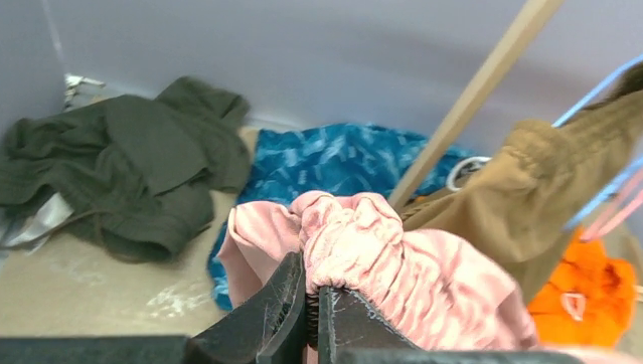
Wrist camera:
1. How far into the scene is point x=236, y=341, counting from the camera?
Options: 2.9 in | 1.7 in | 5.1 in
2.9 in
2. How far into the scene is point x=590, y=199, counting from the camera?
Options: 16.9 in | 27.1 in
16.9 in
3. How far into the scene is point x=64, y=222, counting from the camera?
Options: 23.6 in | 50.0 in
23.6 in
4. How far into the scene is point x=617, y=305, counting from the camera?
Options: 27.9 in | 15.1 in
27.9 in
5. How far into the scene is point x=30, y=131, counting from the camera?
Options: 6.7 in | 13.0 in | 48.2 in | 25.0 in
25.0 in
6. How far into the scene is point x=16, y=243, counting from the camera?
Options: 22.7 in | 90.1 in | 45.3 in
22.7 in
7. For this image, determine the depth of point x=489, y=112.
Options: 52.8 in | 31.1 in
31.1 in
8. Give an estimate of the distance between point x=16, y=243 and point x=30, y=131.
Options: 13.7 in | 6.5 in
6.5 in
